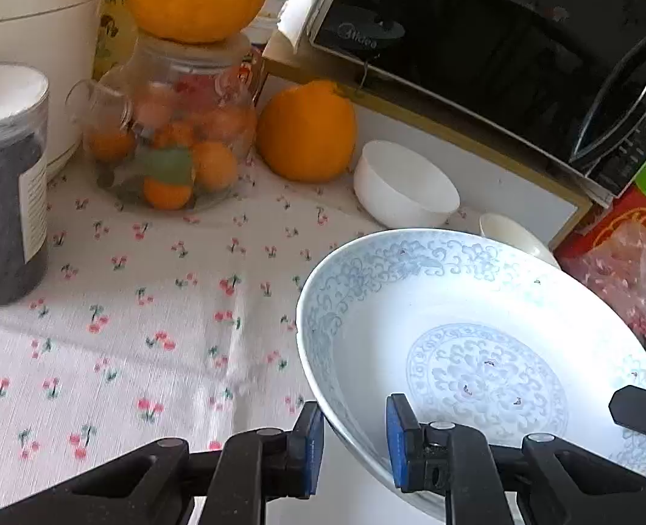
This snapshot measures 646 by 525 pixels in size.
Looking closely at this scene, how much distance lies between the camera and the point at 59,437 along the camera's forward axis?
18.0 cm

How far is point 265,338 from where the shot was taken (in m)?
0.275

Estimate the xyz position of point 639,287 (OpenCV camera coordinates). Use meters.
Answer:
(0.533, 0.031, 0.630)

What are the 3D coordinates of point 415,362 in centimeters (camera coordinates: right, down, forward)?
(3.9, 4.2, 18.6)

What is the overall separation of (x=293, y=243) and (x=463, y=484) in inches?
11.53

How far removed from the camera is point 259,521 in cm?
6.4

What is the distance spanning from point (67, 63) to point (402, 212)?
0.961 ft

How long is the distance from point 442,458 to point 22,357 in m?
0.215

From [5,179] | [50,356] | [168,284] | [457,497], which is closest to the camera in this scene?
[457,497]

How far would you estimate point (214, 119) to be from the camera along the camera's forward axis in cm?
30.4

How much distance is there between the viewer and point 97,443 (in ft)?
0.612

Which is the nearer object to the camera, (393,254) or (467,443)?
(467,443)

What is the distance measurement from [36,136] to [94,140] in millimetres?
120

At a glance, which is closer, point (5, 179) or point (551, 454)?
point (551, 454)

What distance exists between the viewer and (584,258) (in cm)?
70.6

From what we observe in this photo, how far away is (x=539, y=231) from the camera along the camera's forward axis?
0.596 meters

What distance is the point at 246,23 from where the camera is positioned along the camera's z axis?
257mm
